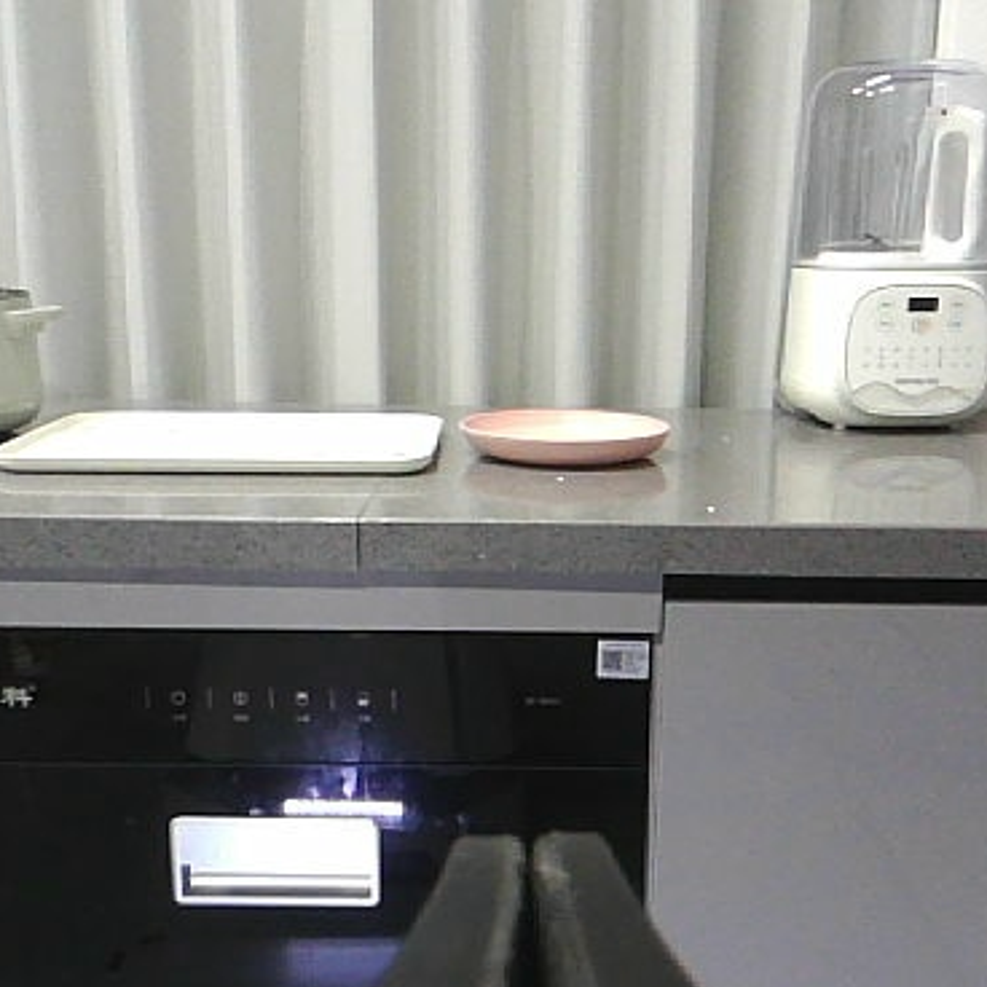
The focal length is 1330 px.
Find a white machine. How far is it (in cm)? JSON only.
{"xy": [889, 309], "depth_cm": 133.8}
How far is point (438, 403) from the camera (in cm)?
158.7
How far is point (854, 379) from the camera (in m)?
1.359
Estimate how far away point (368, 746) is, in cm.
103.4
